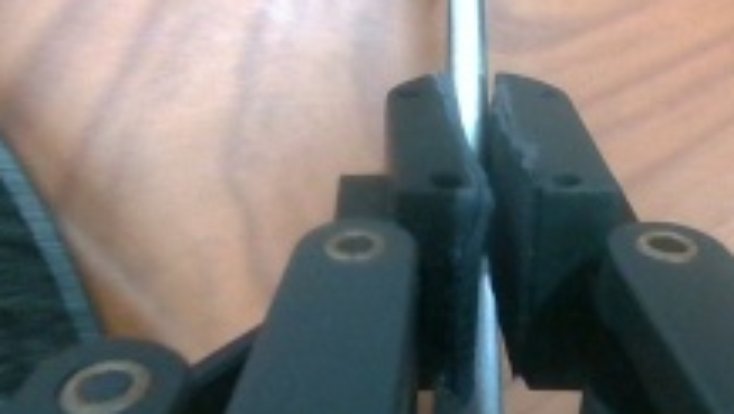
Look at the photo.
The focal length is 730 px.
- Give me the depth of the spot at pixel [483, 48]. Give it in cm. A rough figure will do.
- 11 cm
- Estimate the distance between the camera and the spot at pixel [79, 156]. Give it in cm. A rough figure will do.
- 11 cm
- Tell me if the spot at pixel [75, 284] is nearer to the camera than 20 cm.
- Yes
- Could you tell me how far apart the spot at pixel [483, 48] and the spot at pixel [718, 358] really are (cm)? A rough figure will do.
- 6 cm
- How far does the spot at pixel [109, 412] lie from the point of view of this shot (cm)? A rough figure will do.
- 6 cm
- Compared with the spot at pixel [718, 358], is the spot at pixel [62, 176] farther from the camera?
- Yes
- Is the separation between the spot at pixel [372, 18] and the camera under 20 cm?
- Yes
